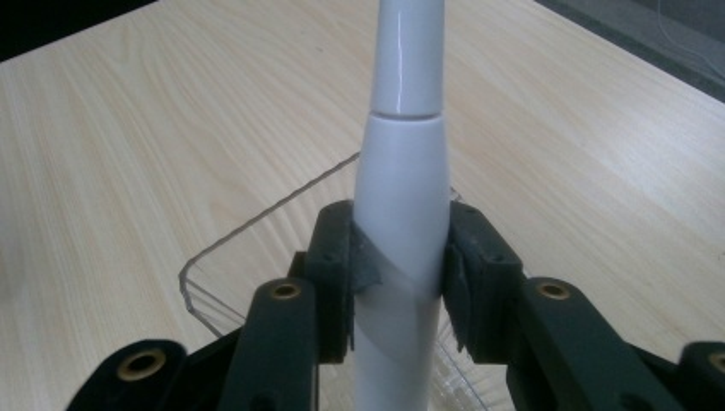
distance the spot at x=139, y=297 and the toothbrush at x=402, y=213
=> around 8.5 inches
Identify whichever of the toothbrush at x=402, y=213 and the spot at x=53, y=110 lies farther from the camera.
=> the spot at x=53, y=110
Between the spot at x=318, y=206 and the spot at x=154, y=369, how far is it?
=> around 7.9 inches
